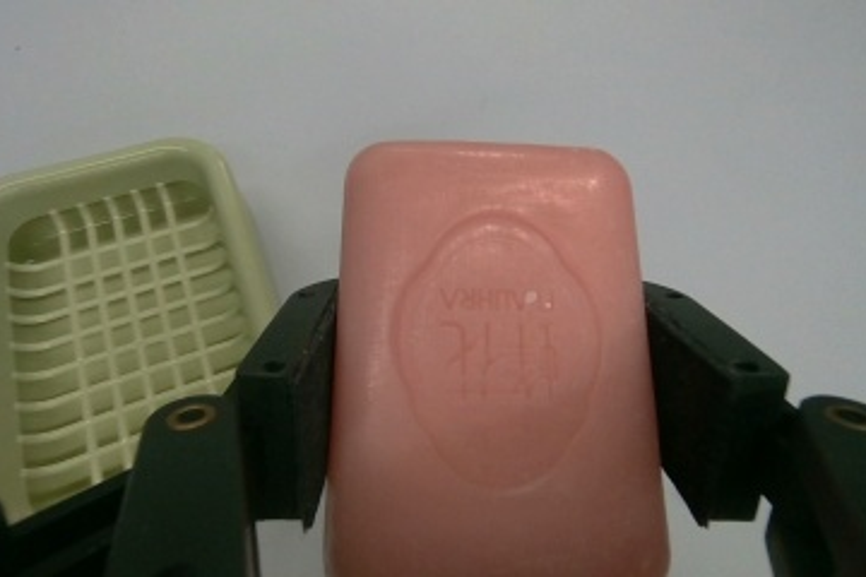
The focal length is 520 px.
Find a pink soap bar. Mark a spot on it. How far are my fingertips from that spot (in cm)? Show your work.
Where the fingertips would meet: pixel (475, 318), depth ≈ 11.2 cm
Pink soap bar: pixel (496, 477), depth ≈ 7.5 cm
Forward = object depth - fingertip depth = 7.5 - 11.2 = -3.7 cm
Right of the fingertips ≈ -0.1 cm
Down from the fingertips ≈ 2.1 cm
Distance = √(forward² + right² + down²) = √((-3.7)² + (-0.1)² + 2.1²) = 4.3 cm
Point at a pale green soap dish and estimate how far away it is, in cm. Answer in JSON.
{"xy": [114, 296], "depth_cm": 16.8}
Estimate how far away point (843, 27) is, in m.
0.284
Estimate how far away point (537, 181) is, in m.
0.086
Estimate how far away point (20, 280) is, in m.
0.167
